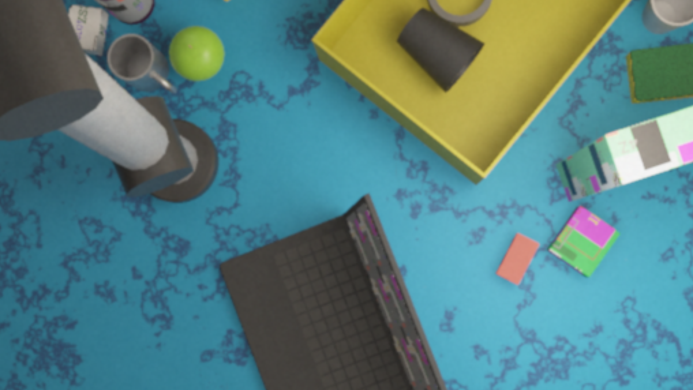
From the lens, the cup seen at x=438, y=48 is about 1.21 metres away.
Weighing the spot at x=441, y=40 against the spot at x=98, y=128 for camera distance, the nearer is the spot at x=98, y=128.
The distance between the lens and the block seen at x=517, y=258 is 1.25 metres.
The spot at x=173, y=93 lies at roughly 1.27 metres from the camera.
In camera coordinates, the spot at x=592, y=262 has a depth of 1.23 metres.
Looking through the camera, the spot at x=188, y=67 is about 1.25 metres away.
